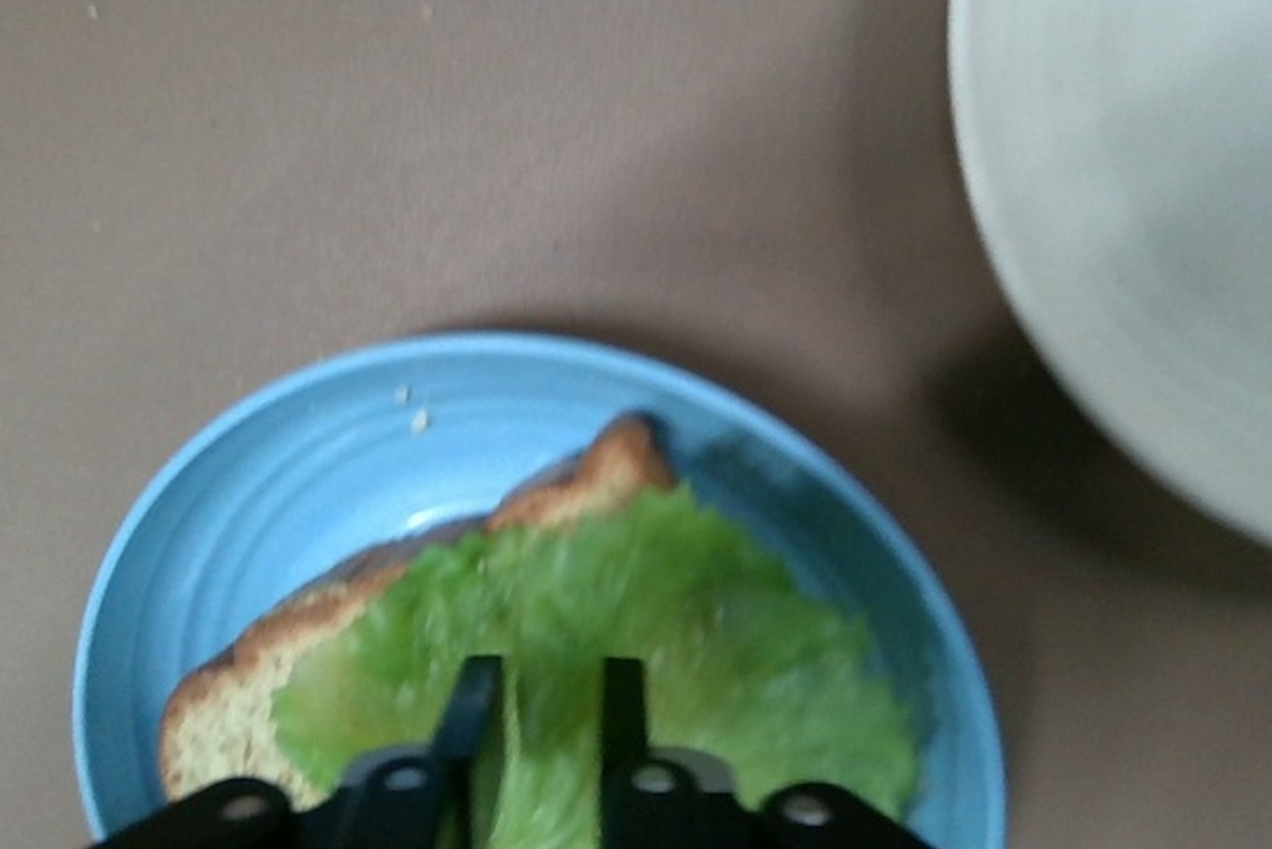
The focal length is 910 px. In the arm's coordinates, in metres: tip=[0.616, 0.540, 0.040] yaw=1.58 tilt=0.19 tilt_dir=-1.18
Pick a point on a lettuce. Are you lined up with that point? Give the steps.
Lettuce: at (763, 684)
Going straight down, the gripper lands at: (556, 715)
Offset right in the picture ≈ 0.037 m
Offset up in the picture ≈ 0.004 m
Picture right, in the arm's axes = (cos(yaw), sin(yaw)) = (cos(1.58), sin(1.58)) = (-0.009, 1.000)
Picture up, in the arm's axes = (-sin(yaw), cos(yaw)) = (-1.000, -0.009)
Move = offset right * picture right + offset up * picture up = 0.037 * (-0.009, 1.000) + 0.004 * (-1.000, -0.009) = (-0.004, 0.037) m
Target = tip + move = (0.616, 0.540) + (-0.004, 0.037) = (0.612, 0.577) m
Length of the move = sqrt((-0.004)^2 + 0.037^2) = 0.037 m
Lined up (within 0.02 m)? 0.037 >= 0.02, so no
